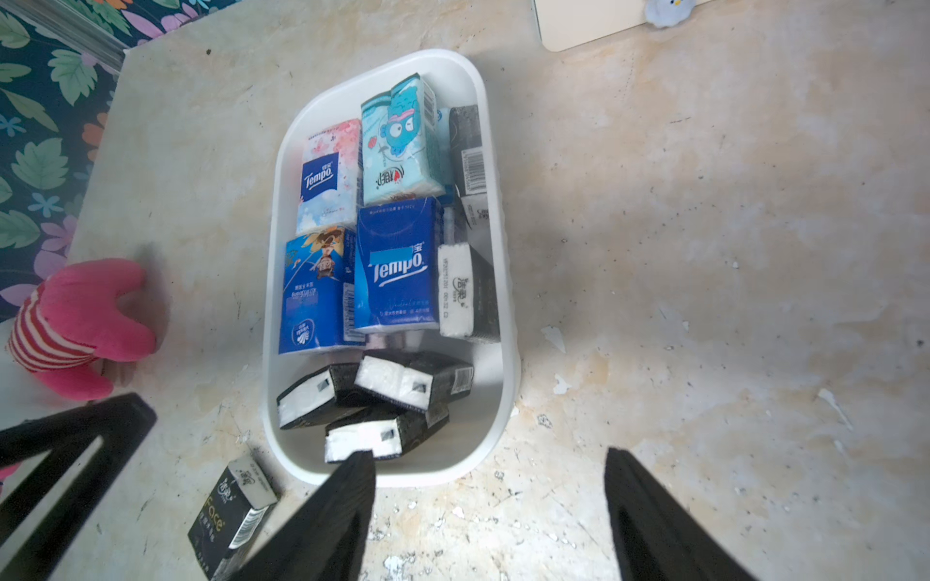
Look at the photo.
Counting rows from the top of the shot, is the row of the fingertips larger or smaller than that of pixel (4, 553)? Smaller.
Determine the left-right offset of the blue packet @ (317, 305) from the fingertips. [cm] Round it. 10 cm to the left.
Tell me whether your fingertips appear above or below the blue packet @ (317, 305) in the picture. Below.
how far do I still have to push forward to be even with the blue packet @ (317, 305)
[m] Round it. Approx. 0.11 m.
